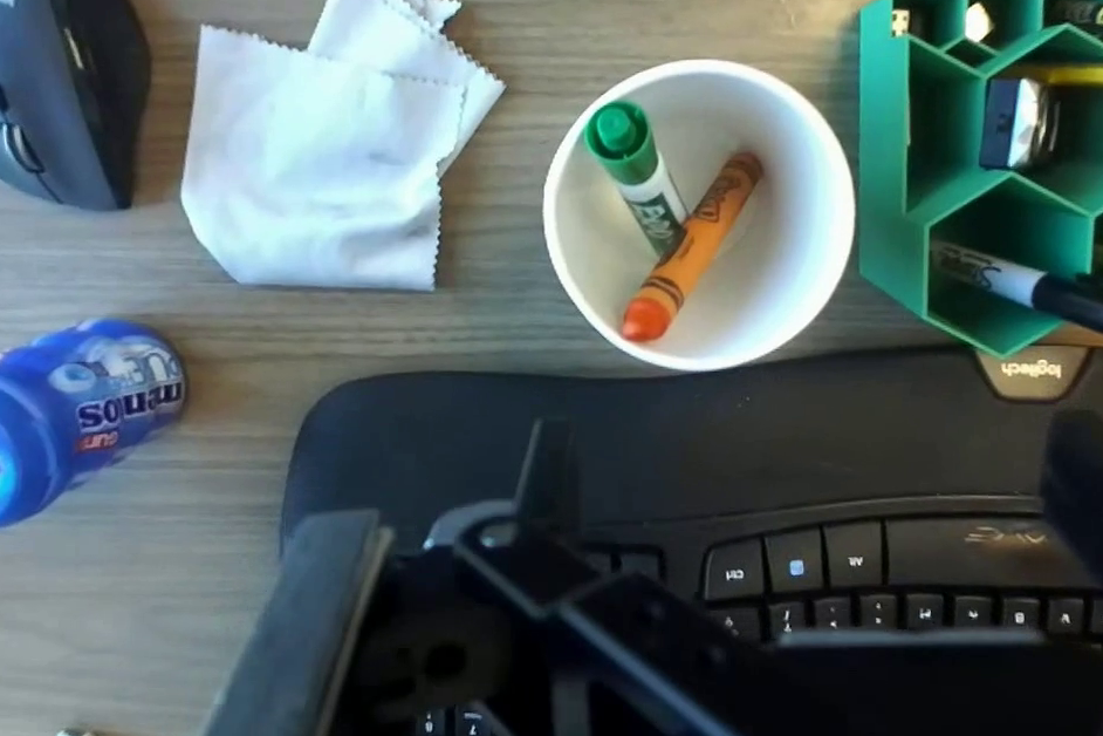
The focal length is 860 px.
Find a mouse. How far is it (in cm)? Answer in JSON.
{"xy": [33, 69], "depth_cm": 30.6}
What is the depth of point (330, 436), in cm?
36.3
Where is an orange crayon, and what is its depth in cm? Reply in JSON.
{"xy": [700, 242], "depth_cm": 28.2}
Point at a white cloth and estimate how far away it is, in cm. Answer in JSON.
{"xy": [322, 158], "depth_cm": 34.3}
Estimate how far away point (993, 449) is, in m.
0.35
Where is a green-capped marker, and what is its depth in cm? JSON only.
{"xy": [636, 165], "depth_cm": 24.0}
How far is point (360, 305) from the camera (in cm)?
36.6
